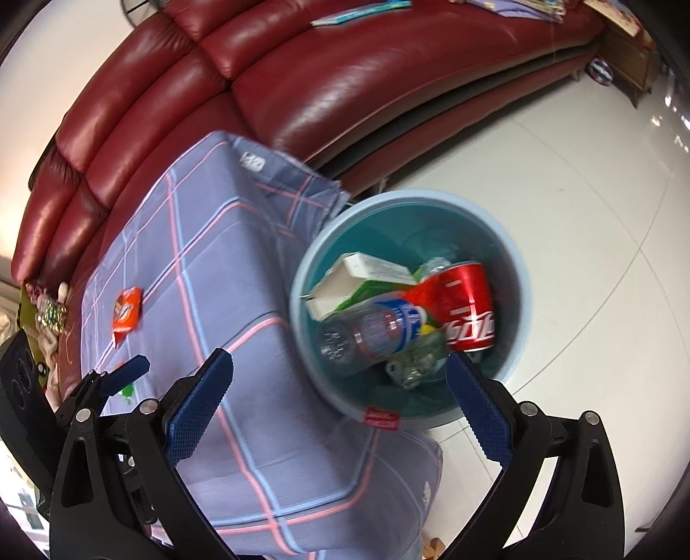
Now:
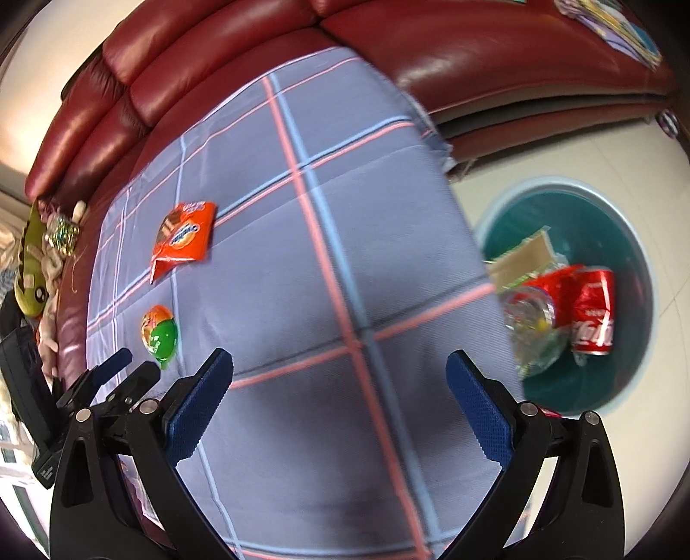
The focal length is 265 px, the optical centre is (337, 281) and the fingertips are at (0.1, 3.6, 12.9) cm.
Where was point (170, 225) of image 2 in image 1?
[119, 306]
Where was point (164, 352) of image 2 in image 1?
[127, 392]
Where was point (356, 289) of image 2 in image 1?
[203, 336]
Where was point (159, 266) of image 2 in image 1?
[116, 335]
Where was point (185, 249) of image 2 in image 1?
[126, 322]
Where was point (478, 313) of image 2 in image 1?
[257, 341]
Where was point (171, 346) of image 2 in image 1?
[131, 389]
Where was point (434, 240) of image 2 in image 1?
[236, 295]
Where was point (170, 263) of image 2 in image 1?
[121, 332]
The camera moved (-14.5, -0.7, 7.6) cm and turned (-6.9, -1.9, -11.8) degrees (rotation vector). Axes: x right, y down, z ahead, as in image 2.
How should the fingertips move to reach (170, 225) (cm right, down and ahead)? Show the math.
In image 1: (119, 306)
Lens distortion: too large to triangulate
Estimated depth ≈ 23.8 cm
Right of the camera ≈ -17.7 cm
Down from the camera ≈ -5.9 cm
Offset = (right, down, depth) - fingertips = (-17.7, -5.9, 23.8) - (0.1, 3.6, 12.9) = (-17.8, -9.5, 10.9) cm
Between the fingers? no
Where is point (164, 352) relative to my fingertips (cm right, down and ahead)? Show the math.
In image 1: (127, 392)
Lens distortion: too large to triangulate
Estimated depth ≈ 21.3 cm
Right of the camera ≈ -16.8 cm
Down from the camera ≈ 7.0 cm
Offset = (right, down, depth) - fingertips = (-16.8, 7.0, 21.3) - (0.1, 3.6, 12.9) = (-16.9, 3.4, 8.4) cm
Between the fingers? no
